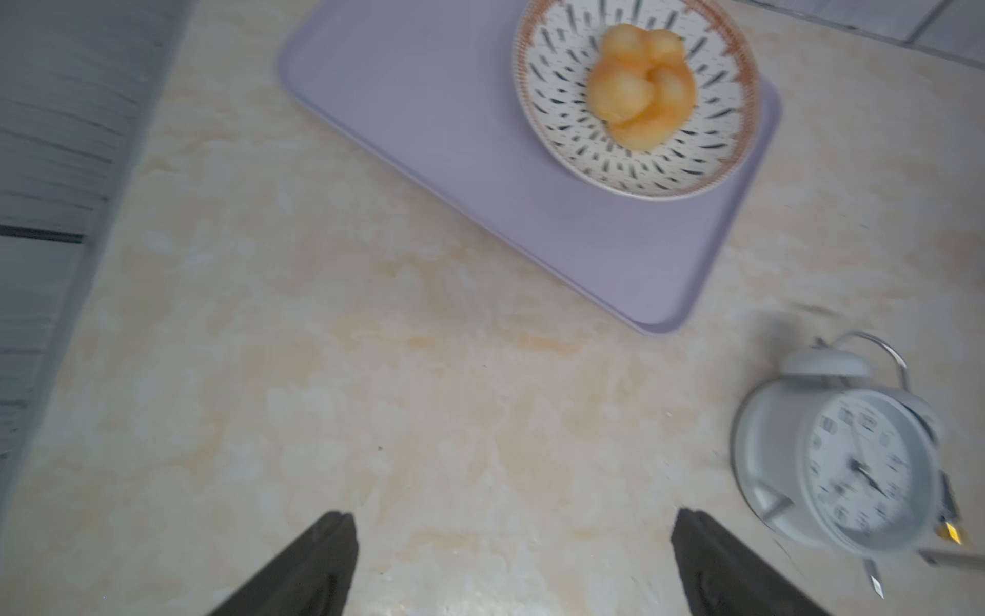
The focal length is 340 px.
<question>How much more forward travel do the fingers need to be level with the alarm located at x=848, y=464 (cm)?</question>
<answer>10.4</answer>
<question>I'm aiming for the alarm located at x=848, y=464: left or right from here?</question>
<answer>right</answer>
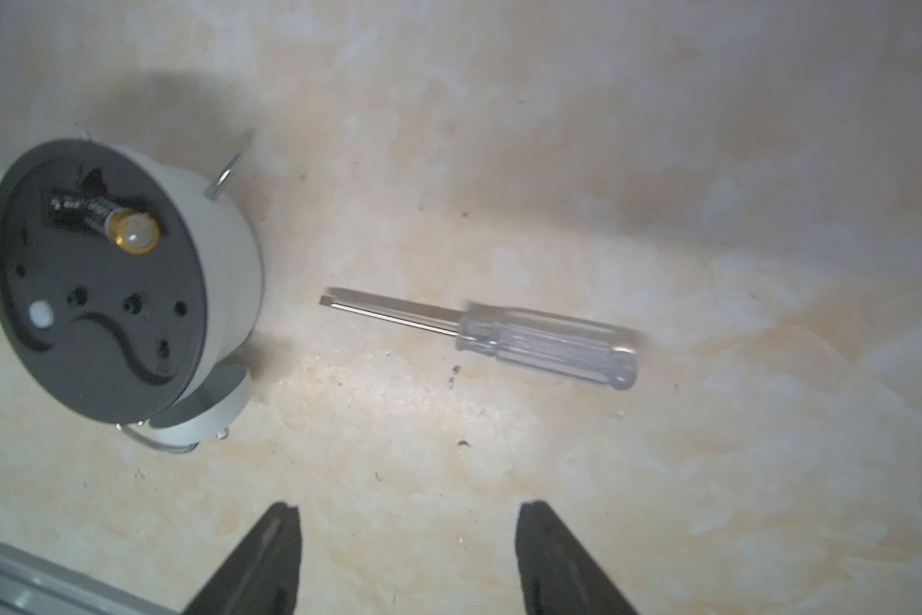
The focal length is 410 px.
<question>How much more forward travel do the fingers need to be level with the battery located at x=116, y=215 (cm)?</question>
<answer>8.7</answer>
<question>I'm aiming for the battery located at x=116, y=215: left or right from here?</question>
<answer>left</answer>
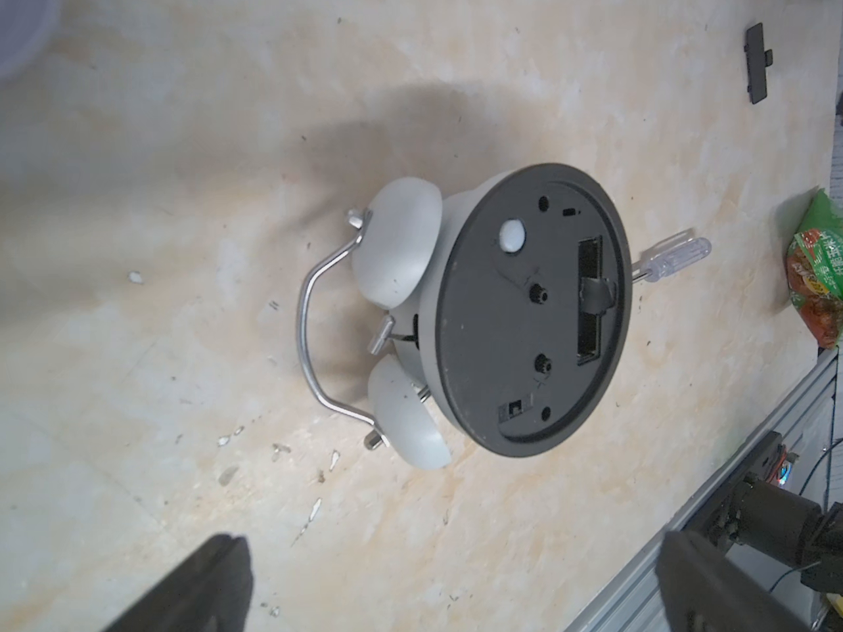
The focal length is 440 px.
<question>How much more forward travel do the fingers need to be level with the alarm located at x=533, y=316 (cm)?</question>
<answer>9.5</answer>
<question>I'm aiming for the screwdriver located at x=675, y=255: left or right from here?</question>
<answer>right</answer>
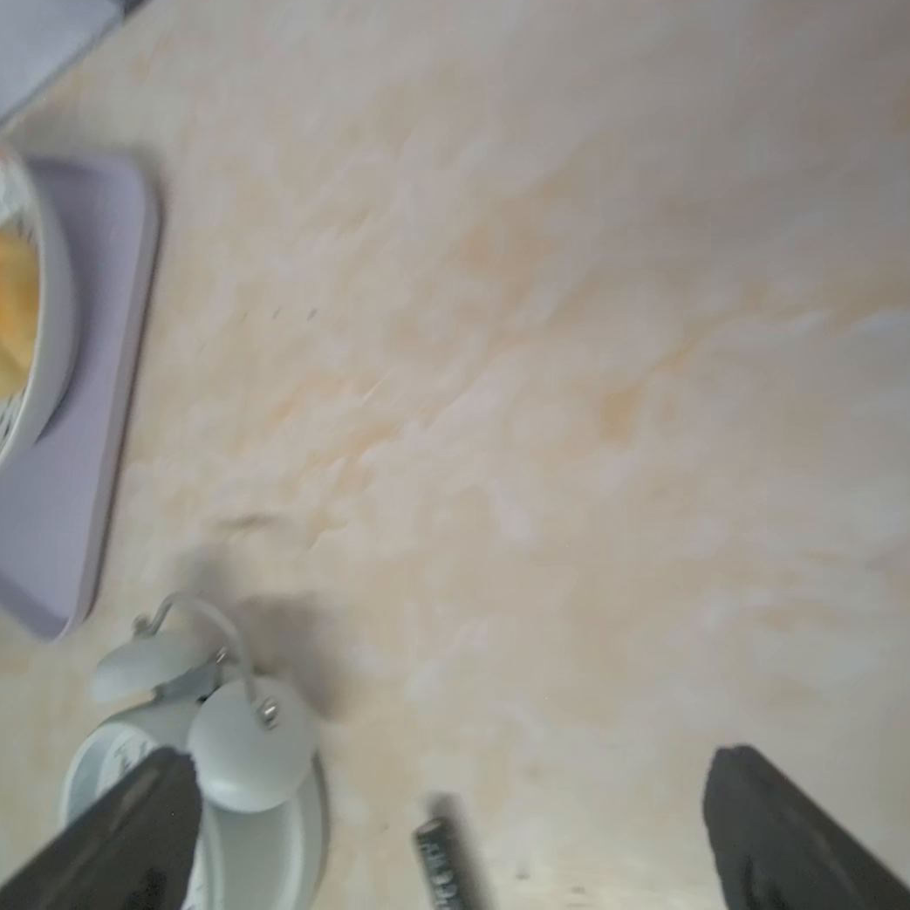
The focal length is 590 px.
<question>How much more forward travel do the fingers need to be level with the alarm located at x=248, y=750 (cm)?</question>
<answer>7.9</answer>
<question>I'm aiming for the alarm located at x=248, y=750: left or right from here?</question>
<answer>left</answer>
